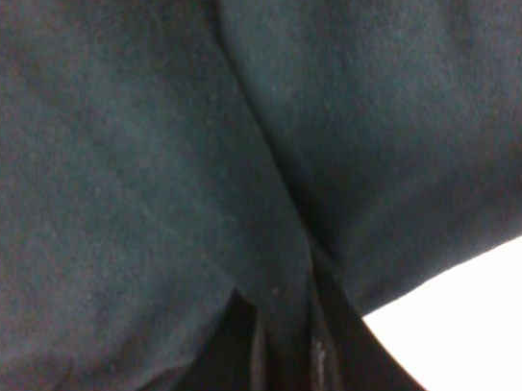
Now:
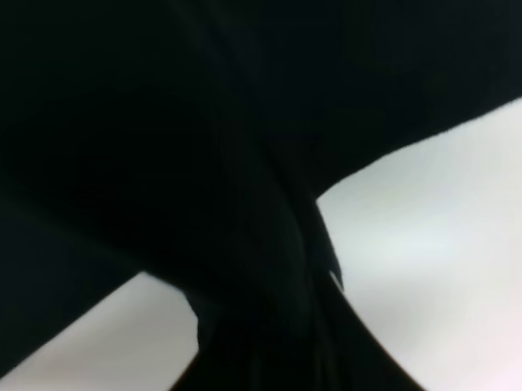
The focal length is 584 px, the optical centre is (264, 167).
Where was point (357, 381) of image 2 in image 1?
on the gripper
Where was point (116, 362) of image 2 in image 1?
out of view
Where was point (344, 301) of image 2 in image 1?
on the gripper
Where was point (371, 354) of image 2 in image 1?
on the gripper
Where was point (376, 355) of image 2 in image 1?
on the gripper
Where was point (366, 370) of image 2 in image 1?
on the gripper
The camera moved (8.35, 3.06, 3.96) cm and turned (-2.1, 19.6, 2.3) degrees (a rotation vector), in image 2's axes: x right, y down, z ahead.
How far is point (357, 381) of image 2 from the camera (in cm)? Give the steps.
Same point in image 1: it moves with the camera, so can't triangulate
Estimated depth ≈ 8.3 cm
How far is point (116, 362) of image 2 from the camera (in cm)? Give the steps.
Same point in image 1: out of view, so can't triangulate
Estimated depth ≈ 18.0 cm
